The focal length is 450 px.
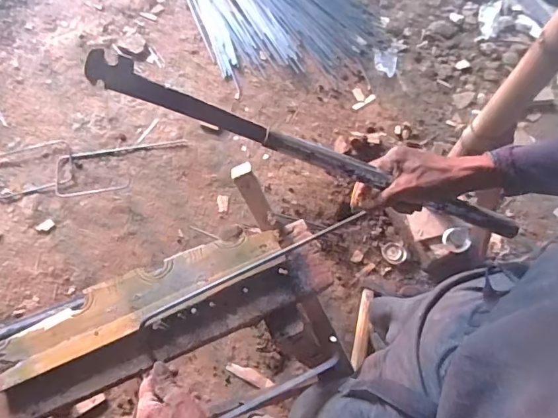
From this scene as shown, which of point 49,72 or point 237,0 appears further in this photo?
point 237,0

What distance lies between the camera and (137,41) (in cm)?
186.9

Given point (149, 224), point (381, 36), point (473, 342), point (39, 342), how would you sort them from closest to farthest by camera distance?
point (473, 342) → point (39, 342) → point (149, 224) → point (381, 36)

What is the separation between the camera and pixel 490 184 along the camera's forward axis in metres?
0.520

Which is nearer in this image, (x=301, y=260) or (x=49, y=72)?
(x=301, y=260)

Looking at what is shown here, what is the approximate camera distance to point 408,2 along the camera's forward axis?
202.8 cm

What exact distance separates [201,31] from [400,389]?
1.797 m

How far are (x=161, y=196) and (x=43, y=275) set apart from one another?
47.0 centimetres

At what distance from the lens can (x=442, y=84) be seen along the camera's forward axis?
1.853 metres

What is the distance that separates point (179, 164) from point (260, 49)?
0.624 m

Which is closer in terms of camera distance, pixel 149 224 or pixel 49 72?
pixel 149 224

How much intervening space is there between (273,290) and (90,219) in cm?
109.2

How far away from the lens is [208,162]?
1.639 meters

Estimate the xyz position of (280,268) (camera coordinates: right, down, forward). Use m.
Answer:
(0.003, 0.093, 0.702)

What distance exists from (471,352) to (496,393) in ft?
0.114

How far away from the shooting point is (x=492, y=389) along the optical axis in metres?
0.346

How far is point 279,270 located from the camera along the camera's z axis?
70.2 centimetres

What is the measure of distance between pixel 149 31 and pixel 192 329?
158.8 centimetres

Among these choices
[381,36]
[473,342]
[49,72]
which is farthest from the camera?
[381,36]

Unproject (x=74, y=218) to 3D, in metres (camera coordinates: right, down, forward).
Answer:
(-0.708, 0.033, 1.562)

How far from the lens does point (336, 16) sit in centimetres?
194.4

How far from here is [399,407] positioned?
451mm

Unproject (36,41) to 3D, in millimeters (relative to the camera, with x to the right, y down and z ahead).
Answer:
(-995, -686, 1848)
